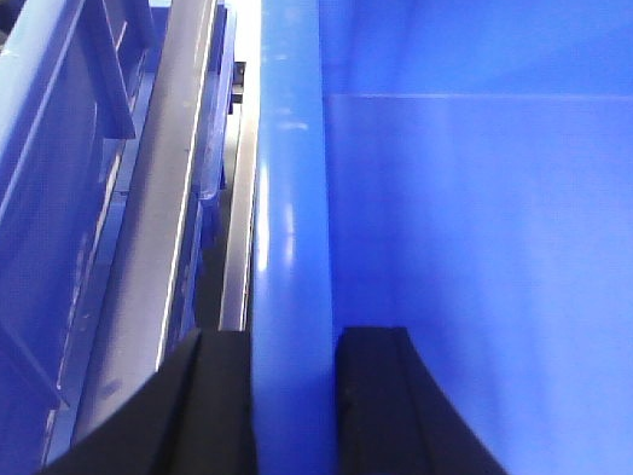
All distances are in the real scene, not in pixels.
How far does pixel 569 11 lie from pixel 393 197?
12.2cm

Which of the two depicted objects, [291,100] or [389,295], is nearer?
[291,100]

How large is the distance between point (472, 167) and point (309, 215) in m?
0.219

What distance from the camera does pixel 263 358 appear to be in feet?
0.321

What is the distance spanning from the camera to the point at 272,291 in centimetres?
10.8

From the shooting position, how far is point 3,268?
19.7 centimetres

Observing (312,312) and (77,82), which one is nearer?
(312,312)

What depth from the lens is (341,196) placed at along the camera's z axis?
31.5 cm

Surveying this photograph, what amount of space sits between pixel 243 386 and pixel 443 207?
23.3 cm

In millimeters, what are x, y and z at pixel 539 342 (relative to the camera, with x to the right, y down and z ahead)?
(101, 47, 282)

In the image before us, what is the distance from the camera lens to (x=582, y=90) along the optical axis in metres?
0.336

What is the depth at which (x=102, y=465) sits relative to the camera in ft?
0.233

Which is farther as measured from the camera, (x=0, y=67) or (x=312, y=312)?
(x=0, y=67)

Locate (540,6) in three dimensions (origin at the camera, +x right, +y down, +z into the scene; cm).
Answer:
(10.6, -10.9, 28.2)

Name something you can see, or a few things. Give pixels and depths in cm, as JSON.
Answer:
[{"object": "steel rail", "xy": [174, 173], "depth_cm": 36.3}]

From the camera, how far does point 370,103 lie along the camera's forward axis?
0.336 meters

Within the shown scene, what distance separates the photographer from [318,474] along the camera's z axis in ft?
0.294

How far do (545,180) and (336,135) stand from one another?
0.367 ft
